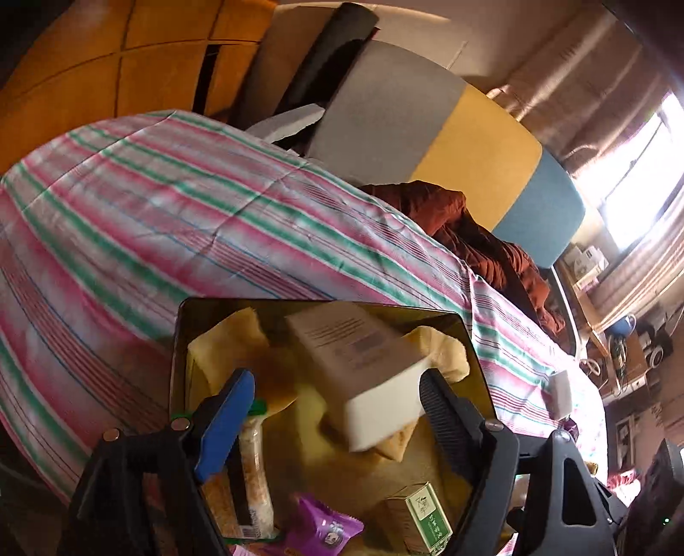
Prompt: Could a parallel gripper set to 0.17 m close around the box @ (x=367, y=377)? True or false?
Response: true

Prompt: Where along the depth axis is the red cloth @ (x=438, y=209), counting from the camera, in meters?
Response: Roughly 0.516 m from the viewpoint.

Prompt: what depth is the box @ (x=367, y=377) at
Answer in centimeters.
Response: Looks like 15.6 cm.

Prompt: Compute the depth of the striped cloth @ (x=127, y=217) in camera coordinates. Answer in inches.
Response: Close to 9.1 in.

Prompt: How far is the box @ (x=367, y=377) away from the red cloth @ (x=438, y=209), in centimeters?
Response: roughly 47.9 cm

